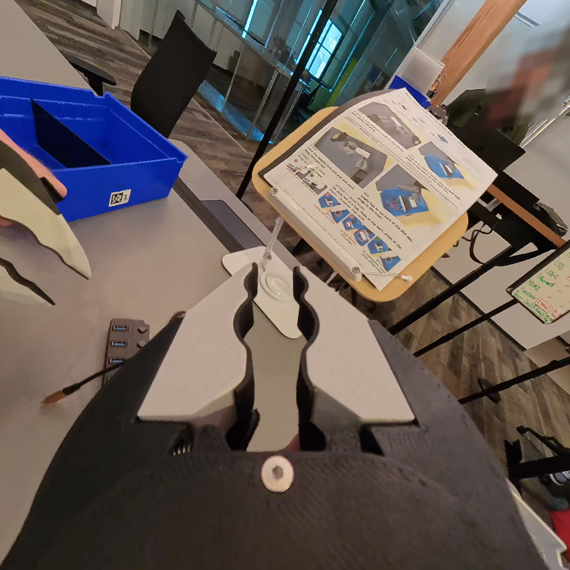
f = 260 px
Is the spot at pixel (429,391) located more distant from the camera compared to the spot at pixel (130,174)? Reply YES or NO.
NO
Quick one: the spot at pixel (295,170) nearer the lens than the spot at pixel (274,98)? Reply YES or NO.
YES
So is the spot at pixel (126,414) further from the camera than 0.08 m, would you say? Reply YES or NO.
NO
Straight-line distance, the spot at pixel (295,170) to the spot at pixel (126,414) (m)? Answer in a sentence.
Taking depth into account, the spot at pixel (295,170) and the spot at pixel (126,414) are 0.480 m apart.
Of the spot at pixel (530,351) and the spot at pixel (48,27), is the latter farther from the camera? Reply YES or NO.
NO
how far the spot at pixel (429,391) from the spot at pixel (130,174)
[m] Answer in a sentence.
The direct distance between the spot at pixel (429,391) and the spot at pixel (130,174) works out to 0.512 m.
